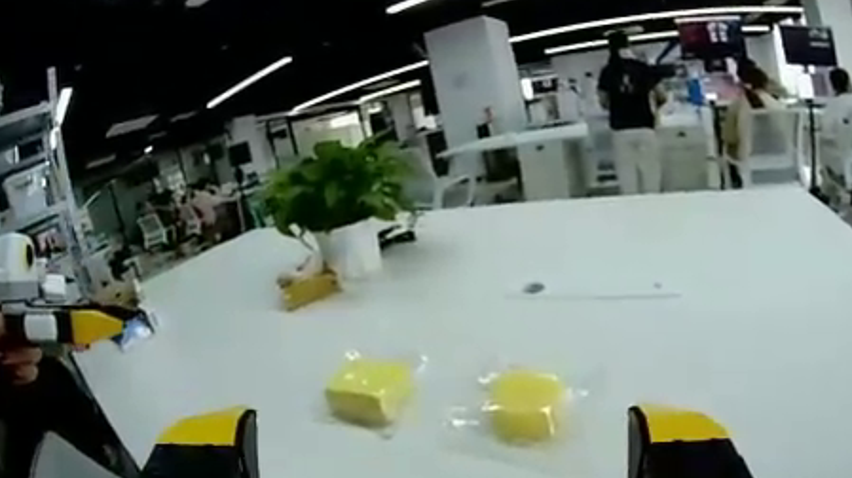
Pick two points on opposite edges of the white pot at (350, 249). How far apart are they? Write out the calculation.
Real size ≈ 13.0 cm
Endpoints: (325, 260), (377, 244)
Apparent size = sqrt((377 - 325)^2 + (260 - 244)^2) = 54 px
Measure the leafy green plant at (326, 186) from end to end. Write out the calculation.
Real size ≈ 34.5 cm
Endpoints: (263, 199), (407, 170)
Apparent size = sqrt((407 - 263)^2 + (199 - 170)^2) = 147 px
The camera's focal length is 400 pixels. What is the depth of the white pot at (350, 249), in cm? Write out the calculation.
Depth = focal length * real size / apparent size = 400 * 13.0 / 54 = 96.3 cm
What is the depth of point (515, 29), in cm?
582.8
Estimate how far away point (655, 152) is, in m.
2.568
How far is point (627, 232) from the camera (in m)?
0.822
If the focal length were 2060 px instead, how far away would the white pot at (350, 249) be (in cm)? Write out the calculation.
Depth = focal length * real size / apparent size = 2060 * 13.0 / 54 = 495.9 cm
